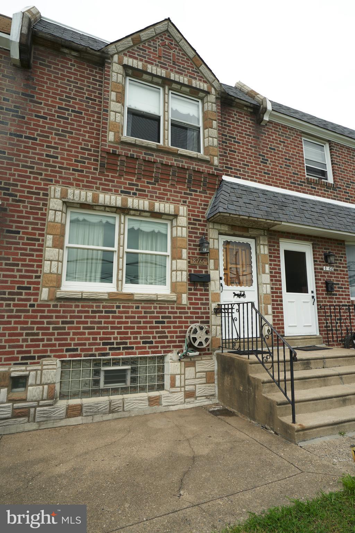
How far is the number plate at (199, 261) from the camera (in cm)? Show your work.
Edges: (188, 260), (208, 262)
Physical size ≈ 37.0 cm
Size in pixels = √((208 - 188)² + (262 - 260)²) = 20 px
Focal length ≈ 280 px
Depth = focal length · physical size / size in pixels = 280 · 37.0 / 20 = 518.0 cm
